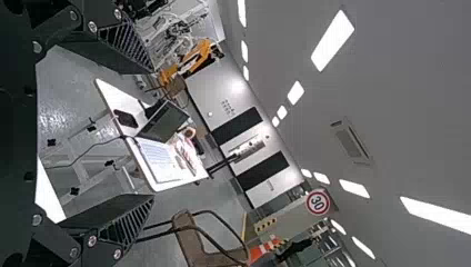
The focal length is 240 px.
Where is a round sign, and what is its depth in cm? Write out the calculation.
Location: (318, 203)
Edges: (318, 189), (318, 214)
Size in the image = 214 − 189 = 25 px
Real size ≈ 45.7 cm
Distance from the camera = focal length × real size / size in the image = 240 × 45.7 / 25 = 438.7 cm
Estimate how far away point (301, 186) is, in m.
9.98
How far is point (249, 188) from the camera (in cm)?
981.9
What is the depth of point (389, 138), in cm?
301.4
